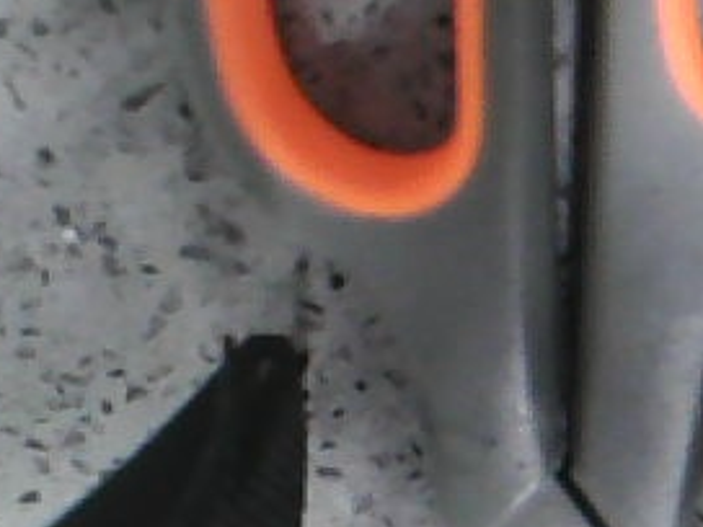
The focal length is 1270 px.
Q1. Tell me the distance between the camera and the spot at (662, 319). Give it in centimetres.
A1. 11.3cm.

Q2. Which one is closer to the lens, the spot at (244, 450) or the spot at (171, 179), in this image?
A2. The spot at (244, 450).

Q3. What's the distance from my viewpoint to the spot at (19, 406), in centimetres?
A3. 14.7cm.

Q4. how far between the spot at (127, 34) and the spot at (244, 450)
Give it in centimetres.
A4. 4.9cm.

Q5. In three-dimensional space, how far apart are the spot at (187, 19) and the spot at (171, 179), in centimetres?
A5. 2.1cm.

